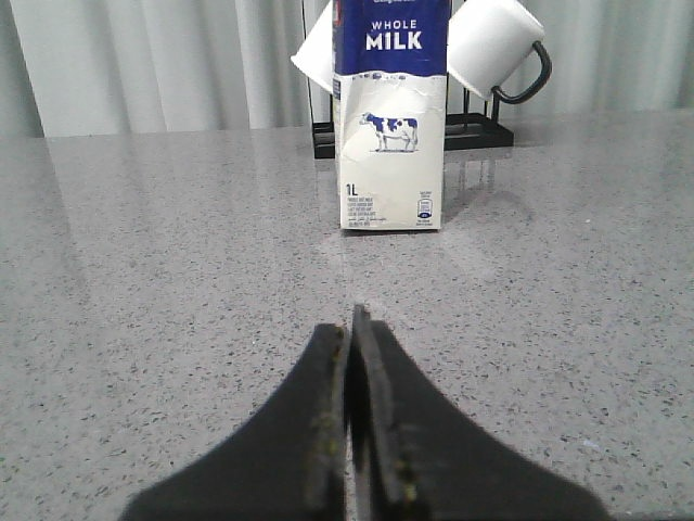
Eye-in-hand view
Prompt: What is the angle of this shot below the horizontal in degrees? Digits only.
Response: 26

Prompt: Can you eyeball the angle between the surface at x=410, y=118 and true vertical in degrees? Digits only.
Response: 2

